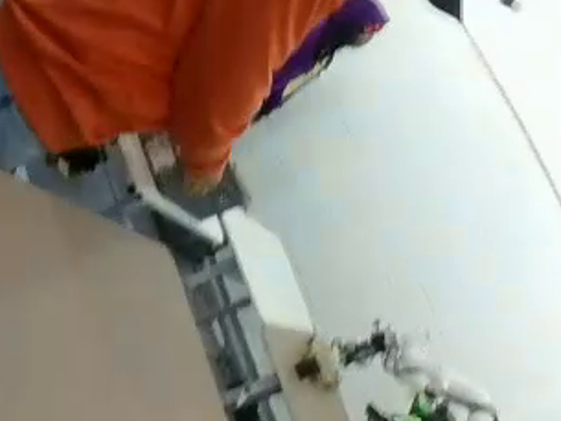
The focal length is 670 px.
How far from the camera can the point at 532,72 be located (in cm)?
416.8

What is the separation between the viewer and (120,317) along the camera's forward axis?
0.97m

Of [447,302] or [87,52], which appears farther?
[447,302]

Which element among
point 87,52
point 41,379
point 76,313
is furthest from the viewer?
point 87,52

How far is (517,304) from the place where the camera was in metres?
4.05

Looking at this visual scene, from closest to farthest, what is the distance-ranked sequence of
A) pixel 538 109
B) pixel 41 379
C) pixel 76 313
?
pixel 41 379 → pixel 76 313 → pixel 538 109

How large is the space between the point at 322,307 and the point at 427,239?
2.748 feet

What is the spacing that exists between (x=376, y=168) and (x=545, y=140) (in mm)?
1162

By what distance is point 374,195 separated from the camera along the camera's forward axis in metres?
4.50

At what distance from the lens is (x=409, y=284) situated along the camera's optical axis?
4311 millimetres

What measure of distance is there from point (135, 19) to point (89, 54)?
0.284ft

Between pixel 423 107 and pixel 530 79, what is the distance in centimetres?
75.5

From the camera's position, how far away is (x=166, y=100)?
1.03 meters

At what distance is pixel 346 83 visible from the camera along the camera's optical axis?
15.296 feet

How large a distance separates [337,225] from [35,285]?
3.85m

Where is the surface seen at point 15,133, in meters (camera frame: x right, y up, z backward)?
(-0.424, 0.128, -1.017)

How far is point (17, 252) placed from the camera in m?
0.76

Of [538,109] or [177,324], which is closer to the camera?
[177,324]

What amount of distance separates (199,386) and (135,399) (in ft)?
0.90

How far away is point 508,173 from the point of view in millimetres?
4199

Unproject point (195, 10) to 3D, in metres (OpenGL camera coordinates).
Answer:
(-0.122, 0.304, -0.977)

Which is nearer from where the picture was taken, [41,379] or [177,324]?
[41,379]

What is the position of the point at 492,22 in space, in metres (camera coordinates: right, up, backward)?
(1.458, 1.260, -4.285)
